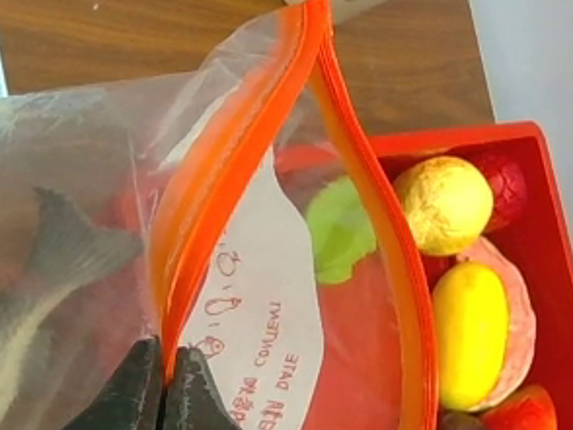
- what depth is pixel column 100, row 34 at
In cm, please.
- It's roughly 44.3 cm from the lens.
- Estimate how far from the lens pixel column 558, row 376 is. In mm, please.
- 655 mm or so.
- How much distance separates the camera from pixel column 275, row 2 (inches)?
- I'd say 22.2 in.
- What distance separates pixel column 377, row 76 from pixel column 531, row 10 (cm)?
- Around 25.5 cm, point to point.
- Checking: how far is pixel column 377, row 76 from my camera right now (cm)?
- Its depth is about 63.7 cm.
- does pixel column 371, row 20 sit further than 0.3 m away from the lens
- Yes
